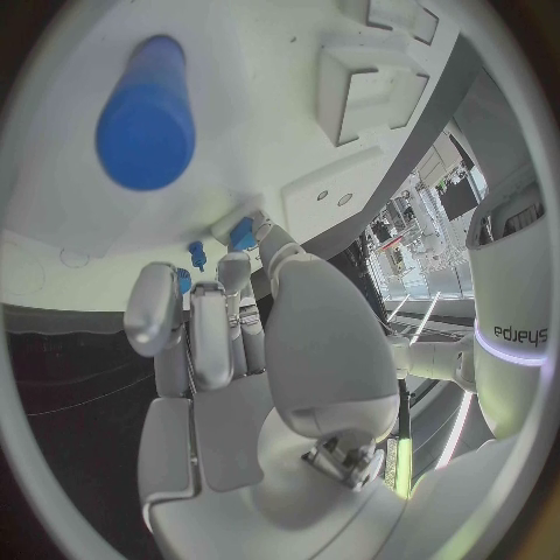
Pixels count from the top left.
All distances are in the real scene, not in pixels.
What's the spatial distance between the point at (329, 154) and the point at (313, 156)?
1.6 cm.
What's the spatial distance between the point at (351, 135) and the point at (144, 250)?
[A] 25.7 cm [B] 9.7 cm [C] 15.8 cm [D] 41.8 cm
C
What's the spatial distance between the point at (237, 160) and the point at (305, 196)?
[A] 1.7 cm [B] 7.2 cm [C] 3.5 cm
B
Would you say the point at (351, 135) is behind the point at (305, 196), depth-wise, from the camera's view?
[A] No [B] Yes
A
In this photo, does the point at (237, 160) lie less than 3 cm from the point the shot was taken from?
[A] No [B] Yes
A
